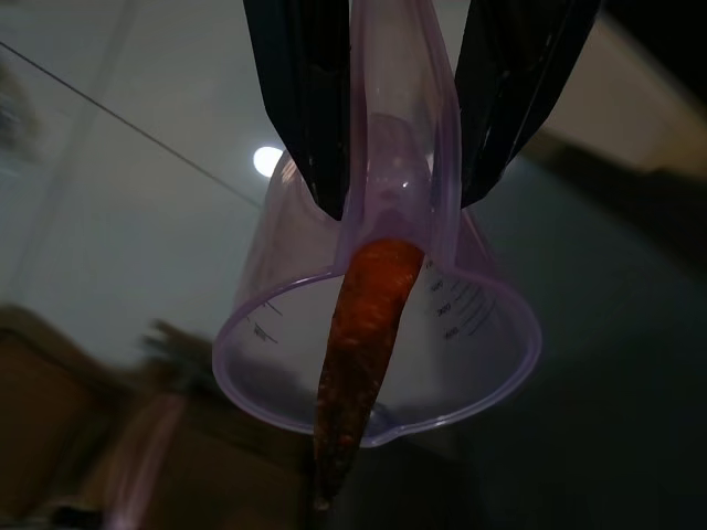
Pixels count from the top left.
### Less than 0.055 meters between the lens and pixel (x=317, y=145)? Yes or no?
No

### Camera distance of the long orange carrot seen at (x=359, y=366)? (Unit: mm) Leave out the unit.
89

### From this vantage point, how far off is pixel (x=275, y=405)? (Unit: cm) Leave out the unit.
14.8

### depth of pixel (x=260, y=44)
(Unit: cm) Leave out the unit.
6.7

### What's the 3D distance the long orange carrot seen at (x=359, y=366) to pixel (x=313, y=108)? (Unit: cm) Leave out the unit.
5.0

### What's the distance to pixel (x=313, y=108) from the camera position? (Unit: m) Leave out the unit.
0.072

